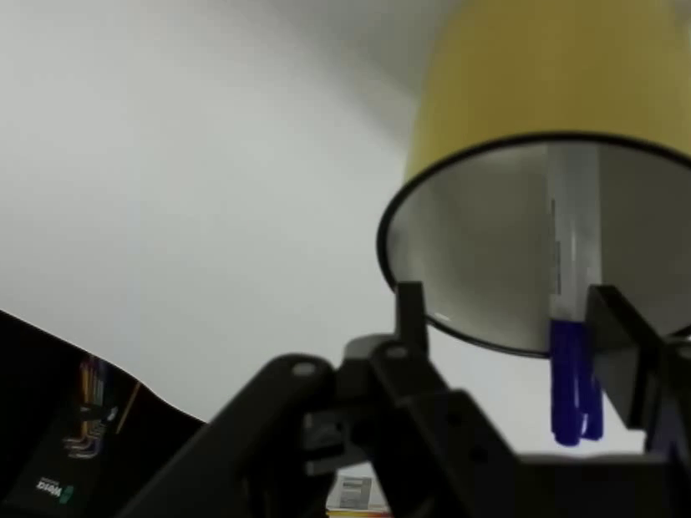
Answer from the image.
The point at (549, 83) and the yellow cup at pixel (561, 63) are 0.8 cm apart.
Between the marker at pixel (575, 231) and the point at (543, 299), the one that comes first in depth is the marker at pixel (575, 231).
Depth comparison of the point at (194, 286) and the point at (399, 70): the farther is the point at (194, 286).
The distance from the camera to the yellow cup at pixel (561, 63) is 14.4 cm.
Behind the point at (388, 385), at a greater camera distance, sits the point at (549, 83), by 2.7 cm.
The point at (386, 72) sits 22.7 cm from the camera.
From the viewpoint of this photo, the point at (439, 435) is 9.2 cm away.
